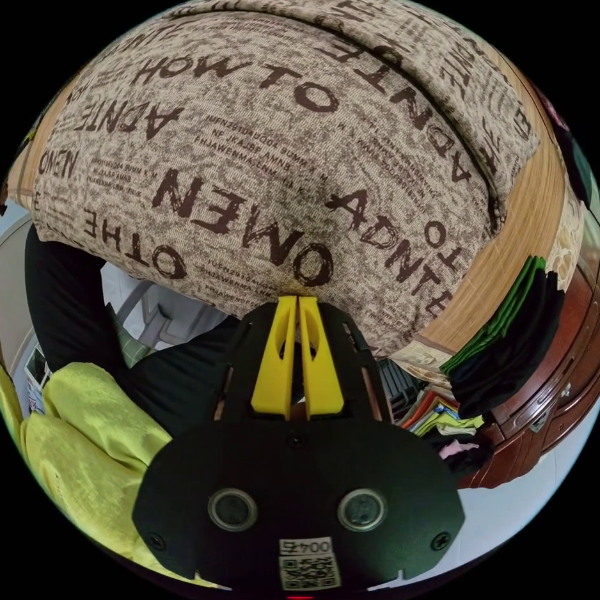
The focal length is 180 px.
Input: For point (225, 288) and point (361, 402), whose distance to the camera is larger? Use a full sentence.
Output: In this photo, of point (225, 288) and point (361, 402), the more distant one is point (225, 288).
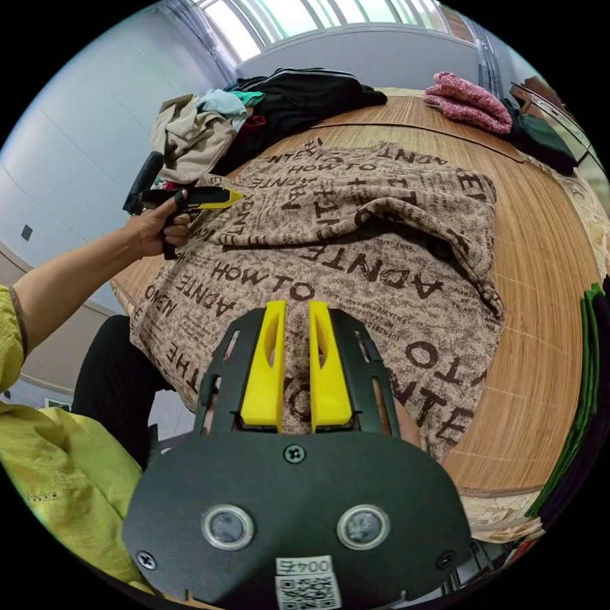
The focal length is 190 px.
Input: For point (142, 290) and point (348, 241), whose distance to the camera is larger? Use a full sentence.
Output: In this photo, of point (142, 290) and point (348, 241), the more distant one is point (142, 290).
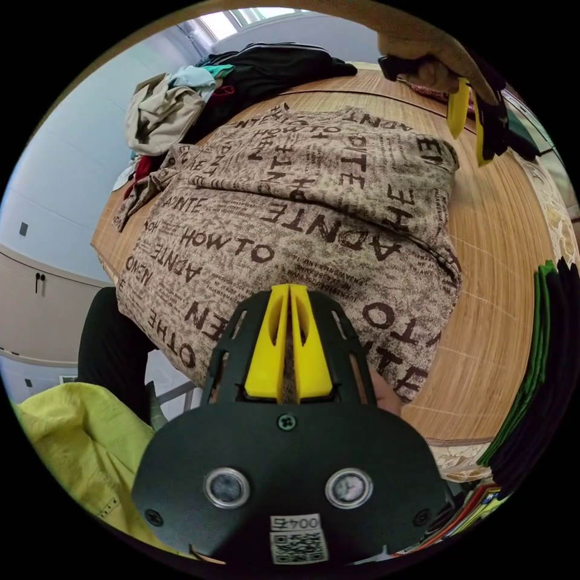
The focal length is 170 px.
Input: For point (205, 176) and point (352, 188), whose distance to the camera is larger? Use a full sentence.
Output: In this photo, of point (205, 176) and point (352, 188), the more distant one is point (205, 176).
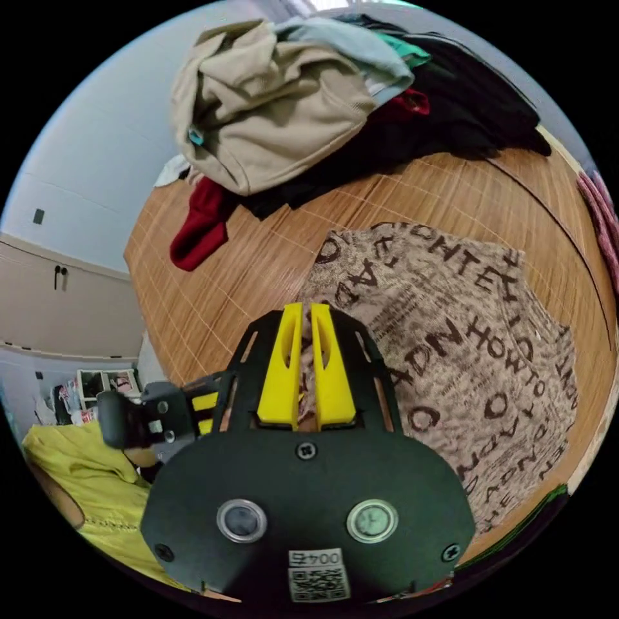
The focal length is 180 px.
Input: For point (437, 341) and point (332, 408), whose distance to the camera is larger? Use a full sentence.
Output: In this photo, of point (437, 341) and point (332, 408), the more distant one is point (437, 341).
